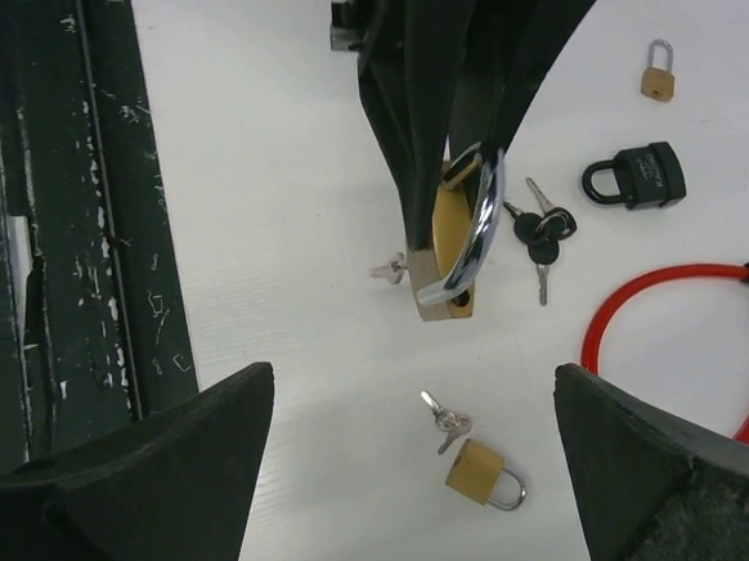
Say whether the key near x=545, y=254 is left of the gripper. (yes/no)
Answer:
No
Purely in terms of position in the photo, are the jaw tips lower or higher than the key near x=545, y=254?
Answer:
Lower
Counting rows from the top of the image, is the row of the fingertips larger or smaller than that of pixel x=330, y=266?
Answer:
Larger
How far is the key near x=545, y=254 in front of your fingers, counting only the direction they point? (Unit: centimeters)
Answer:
Approx. 22.6 centimetres
